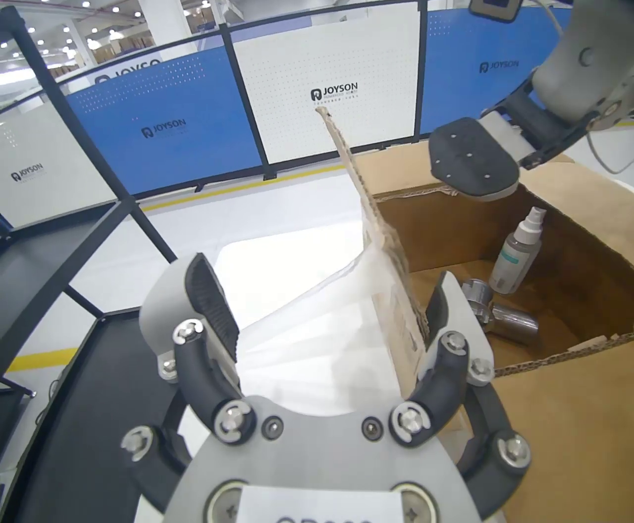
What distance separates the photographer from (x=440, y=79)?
77.96 inches

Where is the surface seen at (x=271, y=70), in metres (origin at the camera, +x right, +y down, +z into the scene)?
(-0.423, -1.534, 1.829)

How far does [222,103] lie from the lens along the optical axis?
1.94m

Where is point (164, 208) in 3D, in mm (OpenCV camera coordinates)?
(-1545, -523, 2243)

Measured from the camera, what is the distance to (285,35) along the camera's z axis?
1690 mm

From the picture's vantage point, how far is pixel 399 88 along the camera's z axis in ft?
6.58

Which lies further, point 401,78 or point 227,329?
point 401,78

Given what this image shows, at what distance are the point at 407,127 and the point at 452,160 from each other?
8.287ft

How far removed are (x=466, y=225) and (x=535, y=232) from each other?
3.46 inches

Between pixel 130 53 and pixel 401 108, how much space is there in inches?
89.81

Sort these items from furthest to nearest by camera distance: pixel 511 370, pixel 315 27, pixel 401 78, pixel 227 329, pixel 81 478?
1. pixel 401 78
2. pixel 315 27
3. pixel 81 478
4. pixel 511 370
5. pixel 227 329

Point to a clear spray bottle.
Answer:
(518, 253)

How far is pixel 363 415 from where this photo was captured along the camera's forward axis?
0.199 ft

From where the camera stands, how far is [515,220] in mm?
345

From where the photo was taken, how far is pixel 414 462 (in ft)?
0.17

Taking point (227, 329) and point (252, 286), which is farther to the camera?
point (252, 286)

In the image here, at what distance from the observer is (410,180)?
31.4 cm

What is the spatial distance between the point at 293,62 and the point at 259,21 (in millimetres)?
351
